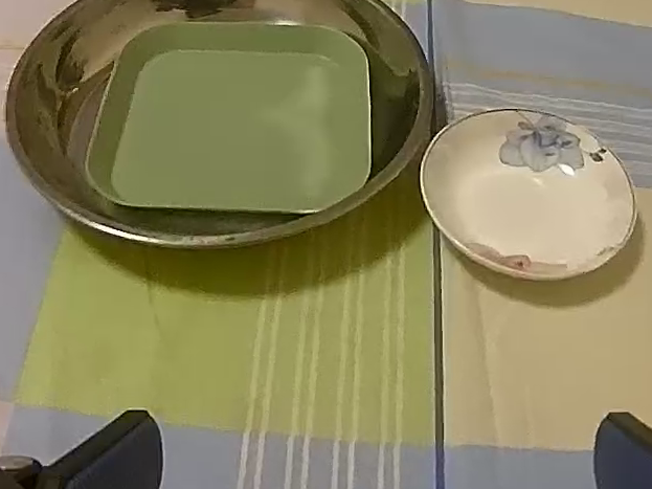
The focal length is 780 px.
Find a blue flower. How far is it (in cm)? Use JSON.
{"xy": [541, 142], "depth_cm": 39.3}
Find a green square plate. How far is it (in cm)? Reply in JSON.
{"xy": [216, 114], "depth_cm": 40.3}
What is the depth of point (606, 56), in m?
0.459
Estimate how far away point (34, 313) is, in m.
0.324
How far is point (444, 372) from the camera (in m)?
0.323
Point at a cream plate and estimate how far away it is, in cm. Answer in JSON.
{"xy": [530, 195], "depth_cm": 38.6}
